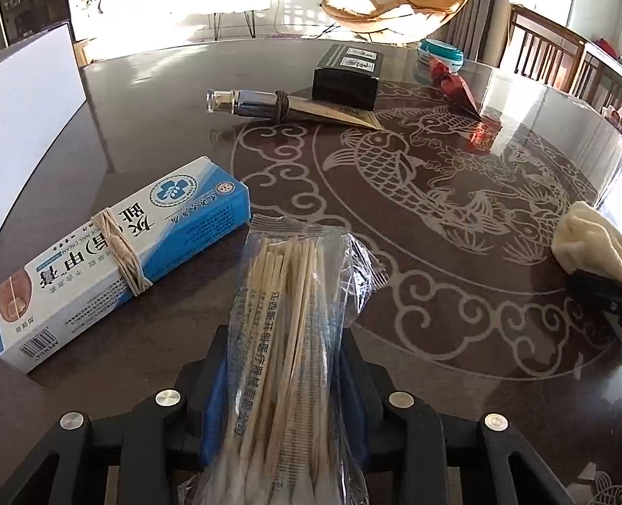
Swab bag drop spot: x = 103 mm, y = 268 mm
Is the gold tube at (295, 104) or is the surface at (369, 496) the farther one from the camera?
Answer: the gold tube at (295, 104)
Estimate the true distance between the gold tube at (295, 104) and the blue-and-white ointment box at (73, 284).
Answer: 19.7 centimetres
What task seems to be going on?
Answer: Handling a bag of cotton swabs
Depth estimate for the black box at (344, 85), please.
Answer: 25.9 centimetres
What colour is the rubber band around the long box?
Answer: The rubber band is beige.
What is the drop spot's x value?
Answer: The drop spot's x value is 103 mm.
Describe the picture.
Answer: A gripper is at a plastic bag of wooden-stemmed cotton swabs on a dark, fish-patterned table, with a blue-and-white box, a squeezed tube, a small black box and a red packet nearby.
